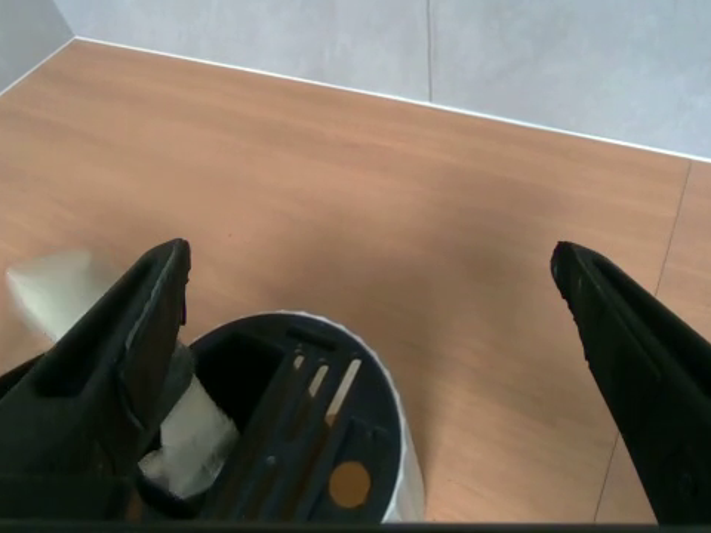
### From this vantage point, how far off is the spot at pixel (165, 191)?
0.712 m

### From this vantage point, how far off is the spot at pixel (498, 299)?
0.514 m

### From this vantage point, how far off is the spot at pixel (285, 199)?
0.660 m

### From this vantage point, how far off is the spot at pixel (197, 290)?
0.577 m

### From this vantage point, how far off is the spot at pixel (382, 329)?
0.512 m

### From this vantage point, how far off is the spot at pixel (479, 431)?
0.435 m

